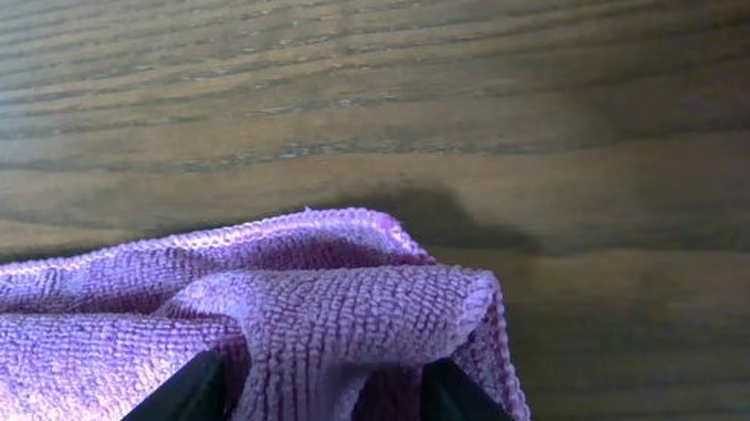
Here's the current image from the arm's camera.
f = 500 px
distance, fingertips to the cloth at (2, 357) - 7.7 cm.
